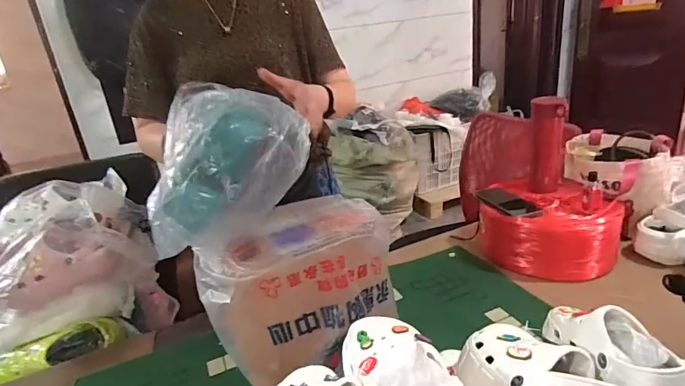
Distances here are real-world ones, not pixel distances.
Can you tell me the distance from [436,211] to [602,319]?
210.8 cm

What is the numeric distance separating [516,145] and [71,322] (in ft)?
4.71

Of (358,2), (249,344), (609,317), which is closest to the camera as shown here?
(609,317)

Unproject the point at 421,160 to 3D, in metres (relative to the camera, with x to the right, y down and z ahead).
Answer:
(0.493, -0.201, 2.657)

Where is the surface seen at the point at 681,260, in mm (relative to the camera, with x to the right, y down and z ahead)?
(685, 137, 860)

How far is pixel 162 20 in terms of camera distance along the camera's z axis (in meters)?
0.93

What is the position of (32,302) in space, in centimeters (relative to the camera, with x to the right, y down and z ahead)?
(-65.2, 22.9, 89.4)

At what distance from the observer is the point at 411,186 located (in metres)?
2.53

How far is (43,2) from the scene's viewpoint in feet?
6.58

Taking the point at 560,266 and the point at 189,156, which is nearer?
the point at 189,156

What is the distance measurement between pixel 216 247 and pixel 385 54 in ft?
7.91

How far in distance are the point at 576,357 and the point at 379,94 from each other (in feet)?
8.28

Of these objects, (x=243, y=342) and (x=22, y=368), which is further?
(x=22, y=368)

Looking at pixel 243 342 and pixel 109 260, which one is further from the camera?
pixel 109 260

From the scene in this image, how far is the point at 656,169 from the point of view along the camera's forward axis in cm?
89.5

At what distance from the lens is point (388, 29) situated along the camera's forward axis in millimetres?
2779

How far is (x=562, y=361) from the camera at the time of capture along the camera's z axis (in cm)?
49.8

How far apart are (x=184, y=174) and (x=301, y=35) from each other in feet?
1.69

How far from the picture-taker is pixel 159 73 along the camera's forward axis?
93.9cm

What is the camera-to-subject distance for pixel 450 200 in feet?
8.37

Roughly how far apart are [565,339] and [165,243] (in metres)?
0.54

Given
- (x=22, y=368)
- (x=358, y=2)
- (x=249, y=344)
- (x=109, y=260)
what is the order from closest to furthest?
(x=249, y=344), (x=22, y=368), (x=109, y=260), (x=358, y=2)

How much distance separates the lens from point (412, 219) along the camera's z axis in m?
2.65
